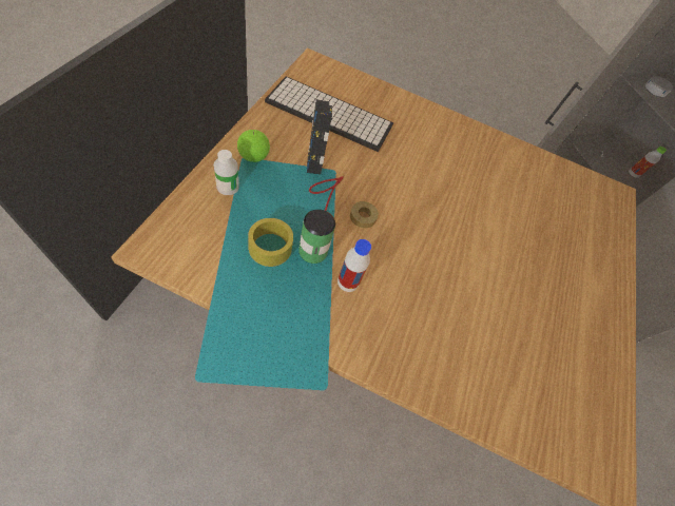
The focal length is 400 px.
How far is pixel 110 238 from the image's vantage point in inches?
46.57

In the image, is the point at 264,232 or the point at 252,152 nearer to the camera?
the point at 264,232

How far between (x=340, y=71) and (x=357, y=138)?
1.047ft

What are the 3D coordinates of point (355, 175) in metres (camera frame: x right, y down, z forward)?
(0.049, -0.206, 1.054)

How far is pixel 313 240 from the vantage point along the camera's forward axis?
2.659 feet

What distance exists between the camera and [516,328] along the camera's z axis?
896mm

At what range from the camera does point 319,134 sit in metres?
0.918

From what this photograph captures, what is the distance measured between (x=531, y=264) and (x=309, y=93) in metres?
0.776

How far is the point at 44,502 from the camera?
1.087 m

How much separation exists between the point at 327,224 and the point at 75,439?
1038 millimetres

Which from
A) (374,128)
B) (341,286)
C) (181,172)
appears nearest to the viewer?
(341,286)

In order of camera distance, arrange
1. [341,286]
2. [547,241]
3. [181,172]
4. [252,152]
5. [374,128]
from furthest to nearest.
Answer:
[181,172] → [374,128] → [547,241] → [252,152] → [341,286]

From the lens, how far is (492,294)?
932 mm

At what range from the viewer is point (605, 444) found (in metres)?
0.793

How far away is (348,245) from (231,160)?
326 mm

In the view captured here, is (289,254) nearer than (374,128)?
Yes

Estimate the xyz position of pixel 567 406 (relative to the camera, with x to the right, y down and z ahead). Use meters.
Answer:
(0.477, 0.318, 0.821)

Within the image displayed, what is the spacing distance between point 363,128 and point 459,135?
0.310 metres

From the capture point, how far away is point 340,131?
3.647 feet

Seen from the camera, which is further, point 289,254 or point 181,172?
point 181,172

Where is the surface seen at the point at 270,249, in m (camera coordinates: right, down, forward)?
(-0.151, -0.008, 0.893)

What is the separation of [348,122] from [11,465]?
4.458 feet

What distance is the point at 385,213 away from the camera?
1004 millimetres
